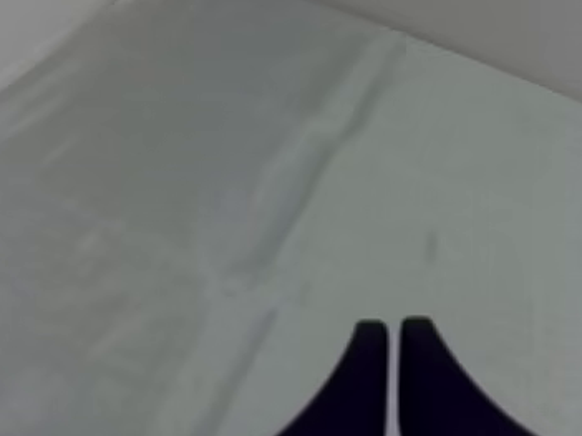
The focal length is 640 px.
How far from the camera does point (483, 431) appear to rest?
0.228ft

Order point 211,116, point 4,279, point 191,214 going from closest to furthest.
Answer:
point 4,279 → point 191,214 → point 211,116

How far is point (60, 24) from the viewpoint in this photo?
0.51m

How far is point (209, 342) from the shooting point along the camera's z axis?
326mm

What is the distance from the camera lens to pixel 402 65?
1.801ft

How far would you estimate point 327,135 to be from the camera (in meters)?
0.46

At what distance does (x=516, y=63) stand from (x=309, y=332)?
1.220 ft

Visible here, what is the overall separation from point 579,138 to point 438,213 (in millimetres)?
190

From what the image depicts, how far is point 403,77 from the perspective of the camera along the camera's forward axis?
536 mm

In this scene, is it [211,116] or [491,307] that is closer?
[491,307]

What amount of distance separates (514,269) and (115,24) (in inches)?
15.45

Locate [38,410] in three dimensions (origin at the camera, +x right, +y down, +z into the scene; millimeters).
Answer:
(-125, 93, 286)

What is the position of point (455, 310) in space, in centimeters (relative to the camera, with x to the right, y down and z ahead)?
(9.4, 5.4, 35.9)

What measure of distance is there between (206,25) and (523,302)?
36.2 centimetres

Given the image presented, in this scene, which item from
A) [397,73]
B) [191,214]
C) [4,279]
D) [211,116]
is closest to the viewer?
[4,279]

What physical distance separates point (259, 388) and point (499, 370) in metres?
0.13

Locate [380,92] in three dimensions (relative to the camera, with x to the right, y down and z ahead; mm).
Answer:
(72, -103, 513)

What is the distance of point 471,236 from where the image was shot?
1.330 ft

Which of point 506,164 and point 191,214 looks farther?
point 506,164

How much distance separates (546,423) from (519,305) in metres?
0.08

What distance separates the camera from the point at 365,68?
536 millimetres

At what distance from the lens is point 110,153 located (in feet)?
1.39

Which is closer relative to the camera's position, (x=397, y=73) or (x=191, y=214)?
(x=191, y=214)
